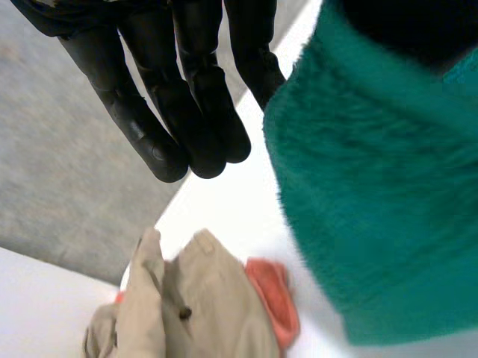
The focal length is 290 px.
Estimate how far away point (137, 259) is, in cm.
35.1
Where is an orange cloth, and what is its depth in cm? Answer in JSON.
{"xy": [272, 297], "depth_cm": 31.4}
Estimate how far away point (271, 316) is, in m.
0.292
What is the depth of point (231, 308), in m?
0.314
